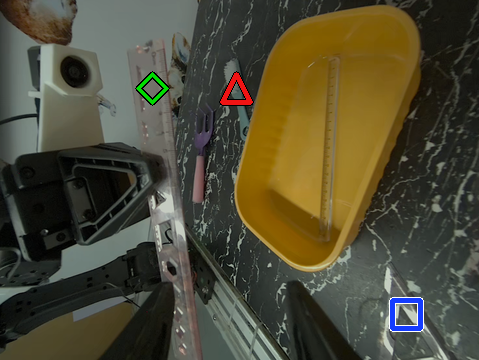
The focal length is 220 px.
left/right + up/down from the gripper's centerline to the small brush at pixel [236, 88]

1 centimeter right / 3 centimeters up

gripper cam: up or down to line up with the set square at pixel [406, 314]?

down

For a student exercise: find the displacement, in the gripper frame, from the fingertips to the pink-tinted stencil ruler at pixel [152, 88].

5 centimeters left / 7 centimeters up / 8 centimeters forward

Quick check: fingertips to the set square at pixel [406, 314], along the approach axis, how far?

7 centimeters

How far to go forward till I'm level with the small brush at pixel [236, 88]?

38 centimeters

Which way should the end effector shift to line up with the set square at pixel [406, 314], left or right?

right

